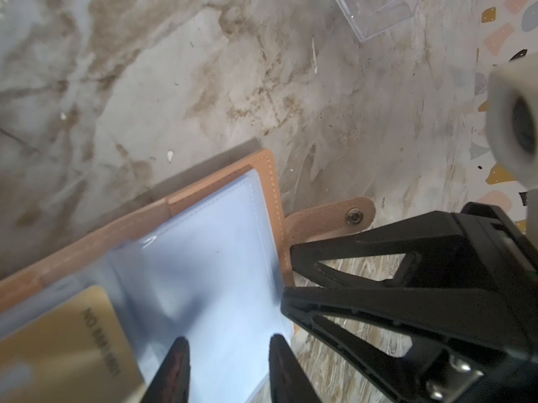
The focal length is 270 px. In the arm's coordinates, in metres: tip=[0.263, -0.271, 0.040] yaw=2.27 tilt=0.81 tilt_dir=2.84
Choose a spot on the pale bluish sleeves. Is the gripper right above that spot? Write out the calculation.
Pale bluish sleeves: pixel (216, 262)
Going straight down, the gripper lands at: (200, 329)
Gap right in the picture ≈ 0.009 m
Gap up in the picture ≈ 0.024 m
Picture right, in the arm's axes = (cos(yaw), sin(yaw)) = (cos(2.27), sin(2.27)) = (-0.644, 0.765)
Picture up, in the arm's axes = (-sin(yaw), cos(yaw)) = (-0.765, -0.644)
Move = gap right · picture right + gap up · picture up = 0.009 · (-0.644, 0.765) + 0.024 · (-0.765, -0.644) = (-0.024, -0.009) m
New position = tip + move = (0.263, -0.271) + (-0.024, -0.009) = (0.239, -0.280) m
Distance to move = √((-0.024)² + (-0.009)²) = 0.026 m
Lined up (within 0.02 m)? 0.026 ≥ 0.02, so no
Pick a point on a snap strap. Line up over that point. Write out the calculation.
Snap strap: pixel (350, 216)
Going straight down, the gripper lands at: (200, 329)
Gap right in the picture ≈ 0.089 m
Gap up in the picture ≈ 0.036 m
Picture right, in the arm's axes = (cos(yaw), sin(yaw)) = (cos(2.27), sin(2.27)) = (-0.644, 0.765)
Picture up, in the arm's axes = (-sin(yaw), cos(yaw)) = (-0.765, -0.644)
Move = gap right · picture right + gap up · picture up = 0.089 · (-0.644, 0.765) + 0.036 · (-0.765, -0.644) = (-0.085, 0.045) m
New position = tip + move = (0.263, -0.271) + (-0.085, 0.045) = (0.178, -0.226) m
Distance to move = √((-0.085)² + 0.045²) = 0.096 m
Lined up already (within 0.02 m)? 0.096 ≥ 0.02, so no
